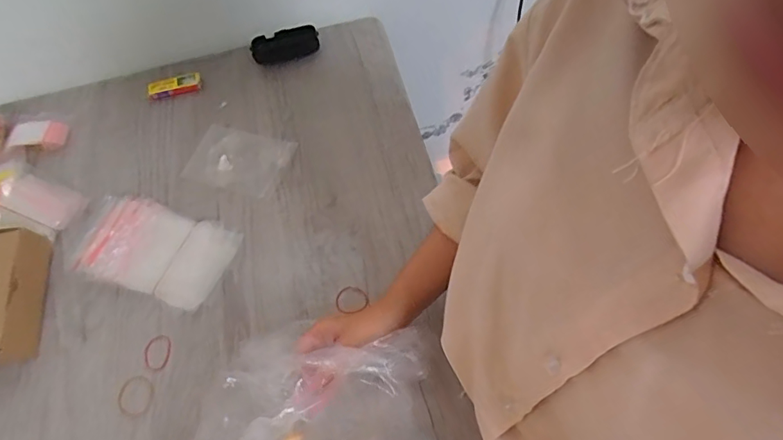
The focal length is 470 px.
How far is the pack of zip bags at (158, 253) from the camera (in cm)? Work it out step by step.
Endpoints: (90, 218), (227, 266)
Actual size: about 19.0 cm
Size in the image = sqrt((227 - 90)^2 + (266 - 218)^2) = 145 px
Distance = focal length * actual size / size in the image = 470 * 19.0 / 145 = 61.6 cm
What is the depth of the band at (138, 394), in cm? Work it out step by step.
Endpoints: (135, 376), (135, 417)
Actual size: about 4.7 cm
Size in the image = 417 - 376 = 41 px
Distance = focal length * actual size / size in the image = 470 * 4.7 / 41 = 53.9 cm
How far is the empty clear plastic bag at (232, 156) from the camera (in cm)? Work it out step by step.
Endpoints: (181, 176), (297, 144)
Actual size: about 17.9 cm
Size in the image = sqrt((297 - 181)^2 + (176 - 144)^2) = 120 px
Distance = focal length * actual size / size in the image = 470 * 17.9 / 120 = 70.1 cm
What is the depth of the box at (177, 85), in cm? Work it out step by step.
Endpoints: (147, 91), (201, 80)
Actual size: about 9.0 cm
Size in the image = sqrt((201 - 147)^2 + (91 - 80)^2) = 55 px
Distance = focal length * actual size / size in the image = 470 * 9.0 / 55 = 76.9 cm
